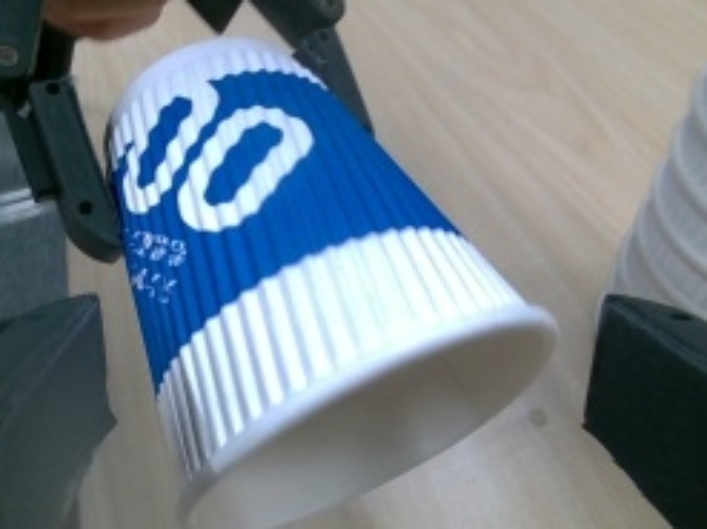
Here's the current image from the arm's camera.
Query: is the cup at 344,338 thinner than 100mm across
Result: Yes.
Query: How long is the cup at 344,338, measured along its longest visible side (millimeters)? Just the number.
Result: 98
